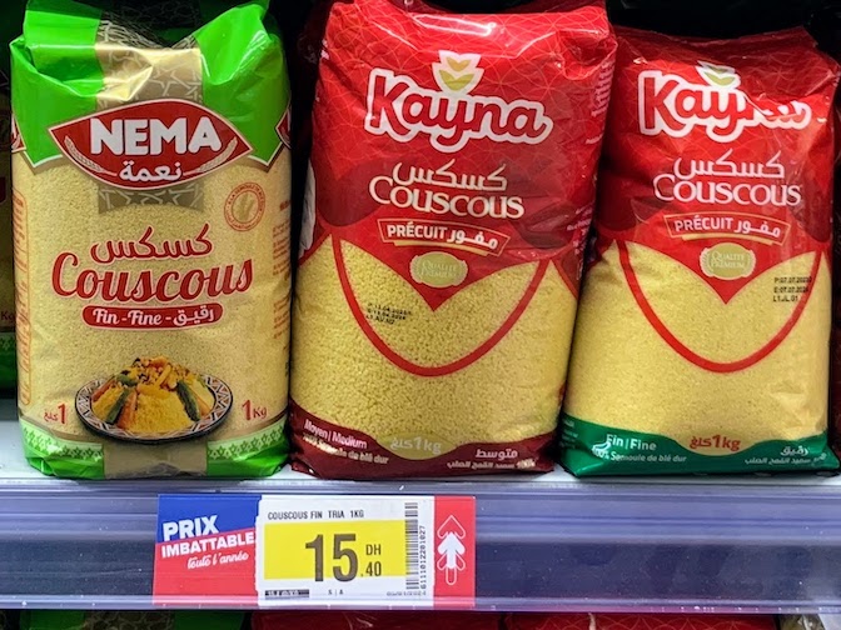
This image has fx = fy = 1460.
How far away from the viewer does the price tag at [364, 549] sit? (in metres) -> ~0.643 metres.
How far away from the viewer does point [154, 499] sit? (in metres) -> ~0.649 metres.
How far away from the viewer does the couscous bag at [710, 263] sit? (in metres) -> ~0.655 metres.
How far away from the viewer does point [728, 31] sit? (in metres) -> ~0.698 metres.
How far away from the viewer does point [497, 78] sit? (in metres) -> ~0.623 metres.
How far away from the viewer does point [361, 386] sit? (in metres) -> ~0.662 metres.
